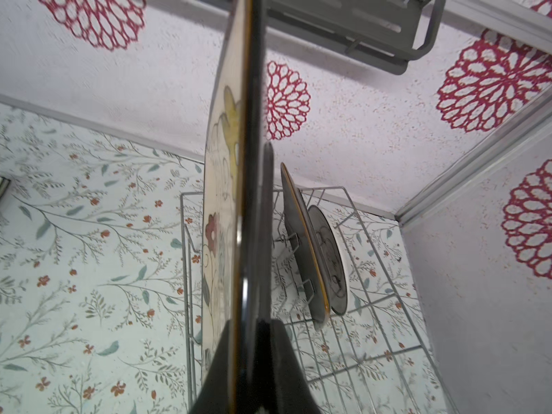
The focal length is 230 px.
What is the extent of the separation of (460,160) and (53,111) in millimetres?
962

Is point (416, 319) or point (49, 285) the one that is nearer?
point (49, 285)

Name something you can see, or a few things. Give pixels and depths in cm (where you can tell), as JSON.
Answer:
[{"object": "dark orange-rimmed plate", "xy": [303, 250]}, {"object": "round plate", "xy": [332, 258]}, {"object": "silver dish rack", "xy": [356, 343], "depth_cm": 45.2}, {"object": "cream floral plate", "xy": [224, 214]}]

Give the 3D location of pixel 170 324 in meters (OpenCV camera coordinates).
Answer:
(-0.174, 0.178, 0.366)

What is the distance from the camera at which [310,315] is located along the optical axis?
45.1cm

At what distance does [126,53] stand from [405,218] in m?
0.782

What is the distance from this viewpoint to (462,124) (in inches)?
19.94

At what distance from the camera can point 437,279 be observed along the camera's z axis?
589mm

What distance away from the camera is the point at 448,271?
0.569m

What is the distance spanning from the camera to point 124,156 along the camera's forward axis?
0.505 meters

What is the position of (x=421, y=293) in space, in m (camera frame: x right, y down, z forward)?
(0.359, 0.202, 0.620)

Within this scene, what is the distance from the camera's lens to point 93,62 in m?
0.445

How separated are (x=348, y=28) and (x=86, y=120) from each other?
603 millimetres

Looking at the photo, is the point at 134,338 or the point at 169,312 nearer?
the point at 134,338

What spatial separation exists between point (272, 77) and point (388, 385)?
1.876ft

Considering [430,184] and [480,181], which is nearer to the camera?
[480,181]

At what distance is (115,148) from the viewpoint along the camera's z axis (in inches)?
20.08

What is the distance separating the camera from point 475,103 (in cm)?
47.2
